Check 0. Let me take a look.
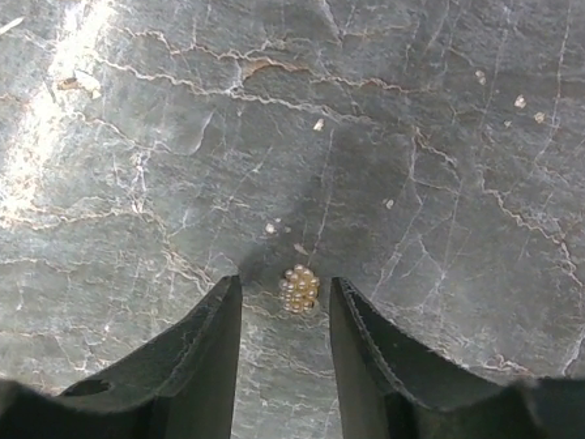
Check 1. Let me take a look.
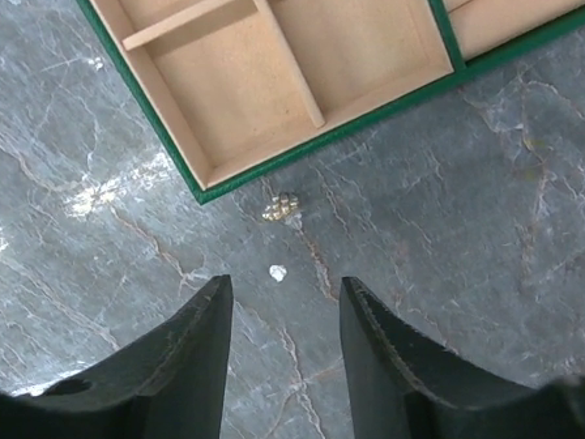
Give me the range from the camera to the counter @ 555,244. 194 millimetres
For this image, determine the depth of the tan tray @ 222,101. 167 millimetres
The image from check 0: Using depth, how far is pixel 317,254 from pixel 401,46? 63 millimetres
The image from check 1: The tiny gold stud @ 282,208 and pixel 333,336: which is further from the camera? pixel 333,336
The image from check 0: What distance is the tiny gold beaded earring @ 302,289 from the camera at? 156 millimetres
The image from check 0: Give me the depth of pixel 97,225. 149 millimetres
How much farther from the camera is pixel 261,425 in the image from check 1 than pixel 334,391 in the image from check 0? 61 millimetres
